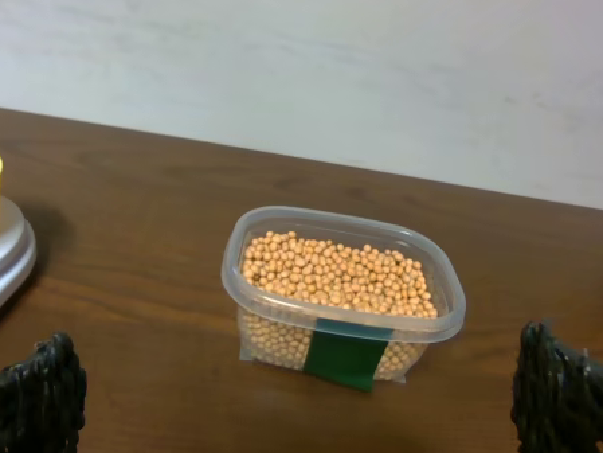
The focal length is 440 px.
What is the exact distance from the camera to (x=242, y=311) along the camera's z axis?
0.274m

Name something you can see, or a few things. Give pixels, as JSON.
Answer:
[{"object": "clear tub", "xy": [266, 346]}]

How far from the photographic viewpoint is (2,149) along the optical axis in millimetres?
500

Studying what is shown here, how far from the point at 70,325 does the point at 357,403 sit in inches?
8.06

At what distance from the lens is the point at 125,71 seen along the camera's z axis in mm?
556

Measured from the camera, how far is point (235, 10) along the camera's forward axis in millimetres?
522

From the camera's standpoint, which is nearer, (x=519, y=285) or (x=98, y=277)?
(x=98, y=277)

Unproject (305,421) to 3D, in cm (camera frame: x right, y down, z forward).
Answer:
(0.2, 12.0, 27.0)

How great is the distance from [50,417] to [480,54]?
60.3 cm

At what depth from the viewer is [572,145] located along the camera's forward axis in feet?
2.028

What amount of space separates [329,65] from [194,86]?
0.588 feet

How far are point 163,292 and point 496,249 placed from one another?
36.4 cm

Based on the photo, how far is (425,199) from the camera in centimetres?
57.6

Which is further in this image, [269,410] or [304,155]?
[304,155]

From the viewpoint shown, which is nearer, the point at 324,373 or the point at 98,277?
the point at 324,373

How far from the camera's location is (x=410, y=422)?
0.281 metres

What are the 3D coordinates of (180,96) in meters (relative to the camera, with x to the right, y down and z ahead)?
(-0.161, -0.173, 0.573)

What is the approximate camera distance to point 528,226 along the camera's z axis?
1.833 feet
